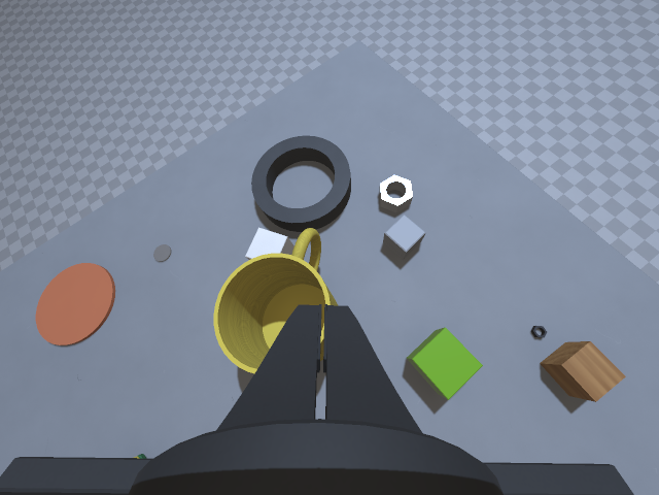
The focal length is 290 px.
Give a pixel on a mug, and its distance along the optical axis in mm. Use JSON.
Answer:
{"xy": [268, 300], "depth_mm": 289}

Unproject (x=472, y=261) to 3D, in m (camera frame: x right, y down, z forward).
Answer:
(0.141, 0.014, 0.288)

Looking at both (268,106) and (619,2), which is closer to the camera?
(268,106)

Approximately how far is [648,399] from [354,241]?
27.3 centimetres

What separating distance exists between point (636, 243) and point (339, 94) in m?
1.195

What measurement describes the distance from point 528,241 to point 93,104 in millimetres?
2028

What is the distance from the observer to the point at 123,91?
1.530 meters

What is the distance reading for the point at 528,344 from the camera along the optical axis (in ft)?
0.846

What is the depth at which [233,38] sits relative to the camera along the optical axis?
1.563 metres

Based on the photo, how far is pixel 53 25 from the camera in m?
1.805

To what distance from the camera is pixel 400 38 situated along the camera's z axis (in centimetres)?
141.8

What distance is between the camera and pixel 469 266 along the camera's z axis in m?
0.287

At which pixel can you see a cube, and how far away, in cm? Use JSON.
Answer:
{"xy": [444, 362], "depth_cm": 22.7}

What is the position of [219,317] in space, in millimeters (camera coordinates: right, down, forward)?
(-76, 48, 204)

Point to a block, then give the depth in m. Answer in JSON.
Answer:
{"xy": [269, 243], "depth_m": 0.285}

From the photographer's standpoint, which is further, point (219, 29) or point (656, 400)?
point (219, 29)

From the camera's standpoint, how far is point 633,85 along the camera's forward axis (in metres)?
1.179

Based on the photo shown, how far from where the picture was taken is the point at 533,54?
4.234 feet

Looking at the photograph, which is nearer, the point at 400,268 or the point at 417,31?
the point at 400,268

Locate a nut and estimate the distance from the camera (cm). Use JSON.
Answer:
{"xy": [399, 187], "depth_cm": 31.7}

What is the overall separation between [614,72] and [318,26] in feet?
4.401
